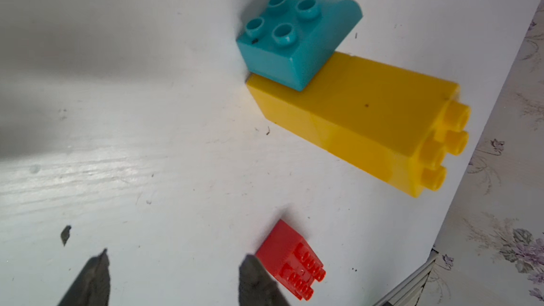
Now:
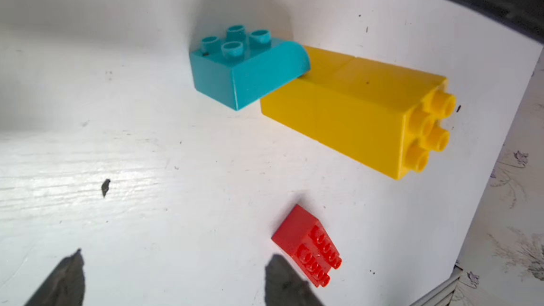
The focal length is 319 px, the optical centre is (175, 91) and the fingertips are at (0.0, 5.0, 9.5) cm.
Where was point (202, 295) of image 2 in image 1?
out of view
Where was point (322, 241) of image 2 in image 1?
[307, 258]
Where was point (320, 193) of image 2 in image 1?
[304, 204]
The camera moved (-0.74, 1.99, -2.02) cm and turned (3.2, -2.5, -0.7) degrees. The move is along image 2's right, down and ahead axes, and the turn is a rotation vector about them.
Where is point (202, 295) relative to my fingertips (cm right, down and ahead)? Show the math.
Same point in image 1: out of view, so can't triangulate
Depth by eye ~ 21.3 cm
Right of the camera ~ 1.8 cm
Down from the camera ~ 12.7 cm
Offset = (right, down, depth) - fingertips = (1.8, 12.7, 21.3) - (0.0, 5.0, 9.5) = (1.8, 7.7, 11.8) cm
Is that point where the fingertips would close? no
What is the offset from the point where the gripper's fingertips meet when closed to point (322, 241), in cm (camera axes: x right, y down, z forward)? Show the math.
Same point in image 1: (307, 258)
Lens distortion: small
With the camera's turn undone = (307, 258) rotated by (-3.2, 2.5, 0.7) degrees = (326, 287)
Shift in y = 287 - 241 = 46 px
Pixels from centre = 287 - 91 = 196 px
Depth = (focal length * move down - pixels from centre * move ahead) / shift = (319 * 1.99 - 196 * (-2.02)) / 46 = (634.81 - (-395.92)) / 46 = 1030.73 / 46 = 22.4 cm
Right of the camera ~ 10.3 cm
Down from the camera ~ 9.9 cm
Offset = (right, down, depth) - fingertips = (10.3, 9.9, 22.4) - (0.0, 5.0, 9.5) = (10.3, 4.9, 12.9) cm
Is that point where the fingertips would close? no
